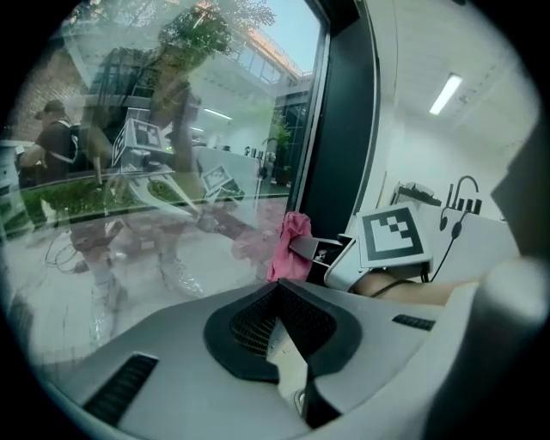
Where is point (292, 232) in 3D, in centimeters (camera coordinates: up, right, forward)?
(-2.7, 2.8, 22.3)

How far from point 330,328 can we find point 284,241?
6.81 inches

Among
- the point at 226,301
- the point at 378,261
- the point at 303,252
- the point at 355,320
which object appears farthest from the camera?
the point at 303,252

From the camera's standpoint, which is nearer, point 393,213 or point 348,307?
point 348,307

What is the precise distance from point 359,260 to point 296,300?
0.256ft

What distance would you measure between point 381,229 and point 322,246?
0.083m

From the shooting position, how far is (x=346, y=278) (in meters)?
0.113

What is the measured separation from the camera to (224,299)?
0.235 ft

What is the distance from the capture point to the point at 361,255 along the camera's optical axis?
0.113 metres

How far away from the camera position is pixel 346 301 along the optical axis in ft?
0.215

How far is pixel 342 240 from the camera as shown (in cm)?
15.4

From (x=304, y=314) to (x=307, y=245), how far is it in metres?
0.130

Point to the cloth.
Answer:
(290, 245)

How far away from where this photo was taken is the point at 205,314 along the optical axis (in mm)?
54

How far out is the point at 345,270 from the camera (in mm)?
120

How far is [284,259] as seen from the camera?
0.215 meters

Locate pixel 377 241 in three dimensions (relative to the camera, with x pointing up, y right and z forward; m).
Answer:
(-0.024, 0.102, 0.110)

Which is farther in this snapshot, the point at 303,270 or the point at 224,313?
the point at 303,270
